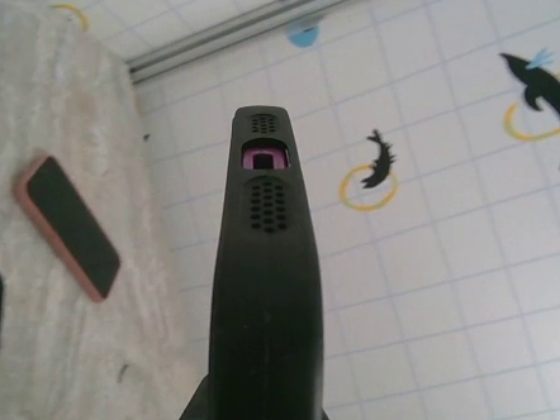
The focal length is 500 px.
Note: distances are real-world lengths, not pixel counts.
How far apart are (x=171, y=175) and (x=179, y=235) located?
99 mm

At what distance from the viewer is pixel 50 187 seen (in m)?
0.457

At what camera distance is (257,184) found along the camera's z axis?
0.078 meters

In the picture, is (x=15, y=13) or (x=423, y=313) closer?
(x=15, y=13)

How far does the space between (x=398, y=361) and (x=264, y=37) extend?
0.523m

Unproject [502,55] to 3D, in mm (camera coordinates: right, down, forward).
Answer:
(304, -212, 707)

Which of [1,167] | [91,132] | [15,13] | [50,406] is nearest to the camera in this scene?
[50,406]

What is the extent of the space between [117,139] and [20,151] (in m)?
0.202

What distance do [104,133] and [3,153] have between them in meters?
0.200

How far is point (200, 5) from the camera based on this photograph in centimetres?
71.1

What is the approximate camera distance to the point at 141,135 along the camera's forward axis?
72.3 centimetres

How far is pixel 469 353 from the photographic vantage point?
68.0 cm

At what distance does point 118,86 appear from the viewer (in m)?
0.699

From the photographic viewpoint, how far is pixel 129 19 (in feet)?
2.263

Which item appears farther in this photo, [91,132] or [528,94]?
[528,94]

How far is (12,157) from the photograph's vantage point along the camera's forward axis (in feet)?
1.426

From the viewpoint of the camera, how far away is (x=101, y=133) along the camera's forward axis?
61.3cm

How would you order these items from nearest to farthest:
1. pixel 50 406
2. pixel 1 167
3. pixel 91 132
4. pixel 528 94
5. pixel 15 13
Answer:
pixel 50 406 → pixel 1 167 → pixel 15 13 → pixel 91 132 → pixel 528 94

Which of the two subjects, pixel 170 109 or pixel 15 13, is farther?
pixel 170 109

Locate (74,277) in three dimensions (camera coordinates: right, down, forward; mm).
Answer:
(-202, 66, 472)

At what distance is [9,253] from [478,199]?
0.581m

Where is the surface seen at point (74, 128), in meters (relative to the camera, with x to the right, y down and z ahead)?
(-0.233, -0.092, 0.550)

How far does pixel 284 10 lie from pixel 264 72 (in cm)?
9.4
